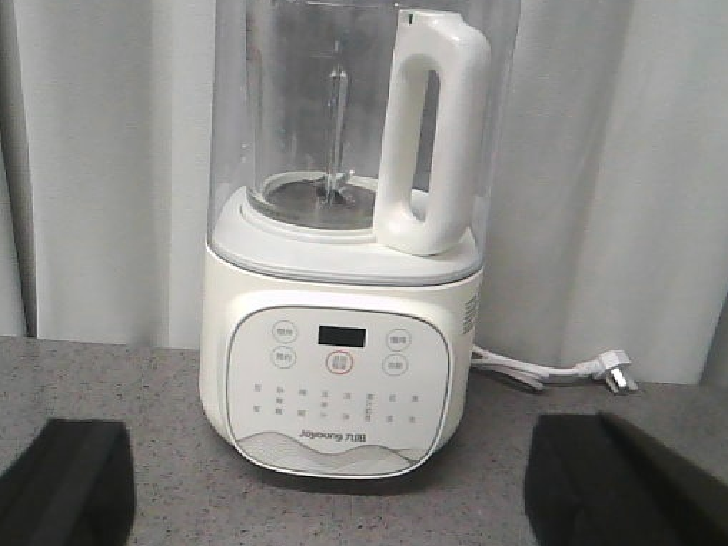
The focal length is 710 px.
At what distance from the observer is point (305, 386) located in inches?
18.41

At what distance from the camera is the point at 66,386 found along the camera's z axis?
601 millimetres

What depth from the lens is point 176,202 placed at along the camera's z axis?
0.618 metres

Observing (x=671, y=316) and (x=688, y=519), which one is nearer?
(x=688, y=519)

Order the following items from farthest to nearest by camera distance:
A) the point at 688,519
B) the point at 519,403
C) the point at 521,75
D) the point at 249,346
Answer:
the point at 519,403 > the point at 521,75 > the point at 249,346 > the point at 688,519

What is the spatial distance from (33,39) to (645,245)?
0.548 meters

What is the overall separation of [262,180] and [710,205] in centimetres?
38.9

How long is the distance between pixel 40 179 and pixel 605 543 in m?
0.611

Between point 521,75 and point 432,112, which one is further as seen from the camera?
point 521,75

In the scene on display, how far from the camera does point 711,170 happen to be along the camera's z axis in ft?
2.046

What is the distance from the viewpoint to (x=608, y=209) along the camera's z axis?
65.1cm

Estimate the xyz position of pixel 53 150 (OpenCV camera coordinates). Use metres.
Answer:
(-0.261, -0.103, 0.589)

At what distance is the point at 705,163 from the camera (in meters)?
0.623

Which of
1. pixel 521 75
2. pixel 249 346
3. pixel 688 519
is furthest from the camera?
pixel 521 75

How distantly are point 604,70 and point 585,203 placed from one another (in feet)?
0.378

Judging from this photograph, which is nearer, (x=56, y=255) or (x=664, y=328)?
(x=56, y=255)

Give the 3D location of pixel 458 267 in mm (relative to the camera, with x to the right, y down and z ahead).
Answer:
(62, -3, 472)

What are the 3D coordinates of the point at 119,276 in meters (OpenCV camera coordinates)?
(-0.227, 0.003, 0.649)

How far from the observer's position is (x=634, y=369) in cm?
69.7

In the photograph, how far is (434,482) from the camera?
1.752 ft

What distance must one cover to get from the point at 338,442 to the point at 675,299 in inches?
14.53

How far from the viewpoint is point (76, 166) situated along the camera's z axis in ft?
1.965

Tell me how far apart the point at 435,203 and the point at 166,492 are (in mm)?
276
